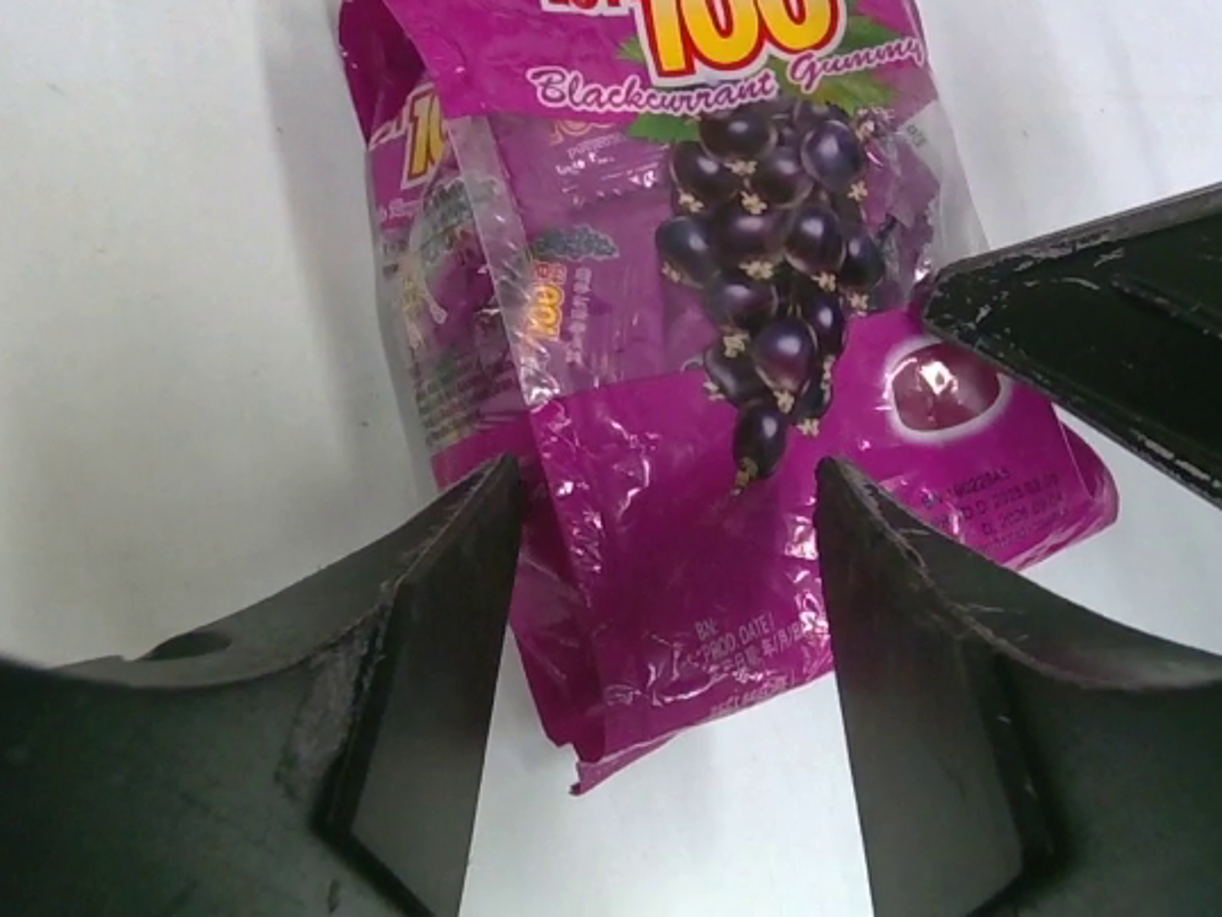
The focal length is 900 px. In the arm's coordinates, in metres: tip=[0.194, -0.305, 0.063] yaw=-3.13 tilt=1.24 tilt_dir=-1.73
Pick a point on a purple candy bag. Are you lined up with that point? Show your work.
Purple candy bag: pixel (670, 183)
Spot straight below the gripper: (652, 473)
Offset right in the picture ~ 0.003 m
Offset up in the picture ~ 0.056 m
Picture right, in the arm's axes = (cos(yaw), sin(yaw)) = (cos(-3.13), sin(-3.13)) = (-1.000, -0.012)
Picture up, in the arm's axes = (-sin(yaw), cos(yaw)) = (0.012, -1.000)
Move = offset right * picture right + offset up * picture up = 0.003 * (-1.000, -0.012) + 0.056 * (0.012, -1.000) = (-0.002, -0.056) m
Goal = tip + move = (0.194, -0.305) + (-0.002, -0.056) = (0.192, -0.361) m
Length of the move = sqrt((-0.002)**2 + (-0.056)**2) = 0.056 m
Lined up (within 0.02 m)? 0.056 >= 0.02, so no
